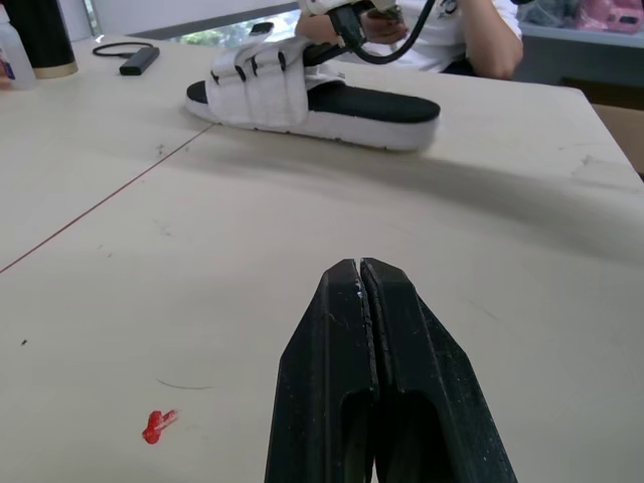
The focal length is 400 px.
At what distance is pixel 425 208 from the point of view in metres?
0.272

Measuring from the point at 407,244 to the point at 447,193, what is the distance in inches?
3.04

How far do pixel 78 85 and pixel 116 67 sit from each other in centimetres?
7.8

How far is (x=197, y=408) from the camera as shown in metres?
0.148

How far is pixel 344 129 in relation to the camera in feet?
1.104

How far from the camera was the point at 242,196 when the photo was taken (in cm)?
27.2

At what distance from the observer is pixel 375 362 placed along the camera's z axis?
2.49 inches

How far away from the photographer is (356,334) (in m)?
0.066

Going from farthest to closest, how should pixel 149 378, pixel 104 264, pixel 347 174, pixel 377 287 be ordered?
pixel 347 174 → pixel 104 264 → pixel 149 378 → pixel 377 287

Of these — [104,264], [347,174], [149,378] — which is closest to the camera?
[149,378]

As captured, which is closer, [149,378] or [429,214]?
[149,378]

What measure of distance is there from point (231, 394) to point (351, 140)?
0.808 ft

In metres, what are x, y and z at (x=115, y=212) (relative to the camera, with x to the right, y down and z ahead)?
(-0.132, -0.020, 0.248)

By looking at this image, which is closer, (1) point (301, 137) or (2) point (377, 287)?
(2) point (377, 287)

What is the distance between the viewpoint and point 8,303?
0.184 meters

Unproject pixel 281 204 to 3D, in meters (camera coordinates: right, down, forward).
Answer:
(-0.028, -0.026, 0.266)

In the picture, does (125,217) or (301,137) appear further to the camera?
(301,137)

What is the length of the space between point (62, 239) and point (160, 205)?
0.059 metres

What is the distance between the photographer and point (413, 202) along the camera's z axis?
0.915 feet

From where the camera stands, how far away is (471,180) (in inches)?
12.29

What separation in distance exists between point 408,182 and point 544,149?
0.555 ft

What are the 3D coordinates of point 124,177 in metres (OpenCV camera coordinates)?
(-0.145, -0.048, 0.285)

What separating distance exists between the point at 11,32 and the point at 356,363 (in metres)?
0.528
